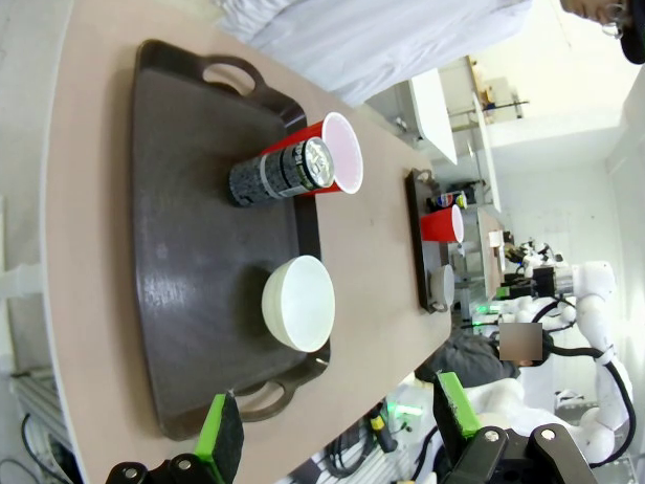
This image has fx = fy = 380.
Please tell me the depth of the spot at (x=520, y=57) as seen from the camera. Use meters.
3.571m
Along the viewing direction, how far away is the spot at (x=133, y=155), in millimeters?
309mm
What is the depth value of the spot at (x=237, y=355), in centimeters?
39.8cm
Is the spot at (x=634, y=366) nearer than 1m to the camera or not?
Nope
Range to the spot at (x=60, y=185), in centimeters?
25.2cm
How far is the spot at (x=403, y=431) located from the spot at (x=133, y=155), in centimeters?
109.9cm
